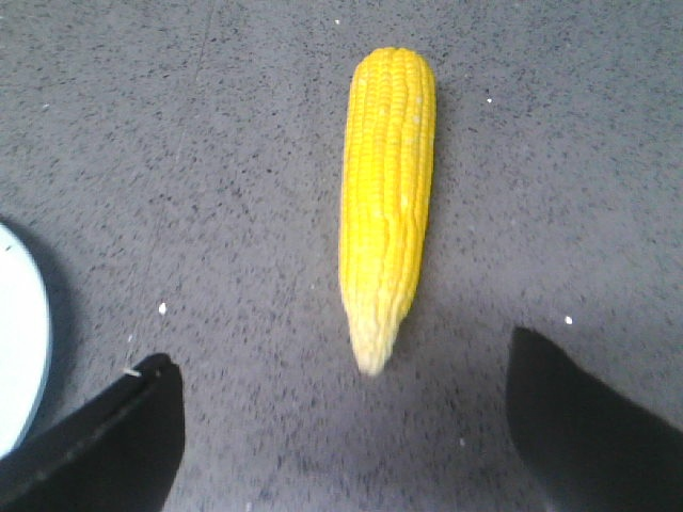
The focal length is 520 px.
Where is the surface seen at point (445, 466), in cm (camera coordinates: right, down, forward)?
(5.2, 10.8, 25.7)

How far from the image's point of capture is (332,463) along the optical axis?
25.9 cm

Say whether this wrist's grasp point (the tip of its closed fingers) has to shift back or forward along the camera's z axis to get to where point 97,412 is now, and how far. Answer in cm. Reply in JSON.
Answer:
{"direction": "back", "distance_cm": 2.9}

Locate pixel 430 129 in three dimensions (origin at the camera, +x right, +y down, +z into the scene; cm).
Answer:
(5.2, -6.4, 29.5)

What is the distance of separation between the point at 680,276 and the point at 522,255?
8.6 centimetres

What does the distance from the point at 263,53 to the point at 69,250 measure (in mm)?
179

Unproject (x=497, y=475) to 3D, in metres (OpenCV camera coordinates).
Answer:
(0.077, 0.112, 0.255)

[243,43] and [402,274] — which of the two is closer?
[402,274]

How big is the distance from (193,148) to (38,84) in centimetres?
12.1

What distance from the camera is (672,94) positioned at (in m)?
0.342

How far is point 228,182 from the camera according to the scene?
1.058 ft

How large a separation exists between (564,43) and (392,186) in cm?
19.0

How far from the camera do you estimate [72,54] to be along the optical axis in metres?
0.365

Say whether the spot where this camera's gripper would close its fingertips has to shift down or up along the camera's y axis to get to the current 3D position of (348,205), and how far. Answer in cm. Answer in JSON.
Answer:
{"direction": "up", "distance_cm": 5.2}

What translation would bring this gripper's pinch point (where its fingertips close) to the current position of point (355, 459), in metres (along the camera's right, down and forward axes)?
(0.006, 0.074, 0.143)

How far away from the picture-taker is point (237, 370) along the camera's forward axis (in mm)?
278

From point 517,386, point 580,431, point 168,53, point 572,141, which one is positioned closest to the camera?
point 580,431

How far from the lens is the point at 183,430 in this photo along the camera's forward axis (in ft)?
0.380

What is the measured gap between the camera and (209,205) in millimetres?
317

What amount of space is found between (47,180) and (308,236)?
0.544 ft

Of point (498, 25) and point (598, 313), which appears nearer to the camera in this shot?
point (598, 313)

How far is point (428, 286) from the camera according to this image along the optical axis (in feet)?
0.964

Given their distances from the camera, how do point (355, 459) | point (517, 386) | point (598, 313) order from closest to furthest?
point (517, 386), point (355, 459), point (598, 313)

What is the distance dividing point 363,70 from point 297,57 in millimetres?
76

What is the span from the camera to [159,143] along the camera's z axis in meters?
0.335

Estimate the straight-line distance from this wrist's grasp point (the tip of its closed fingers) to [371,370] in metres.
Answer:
0.141

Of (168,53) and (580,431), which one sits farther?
(168,53)
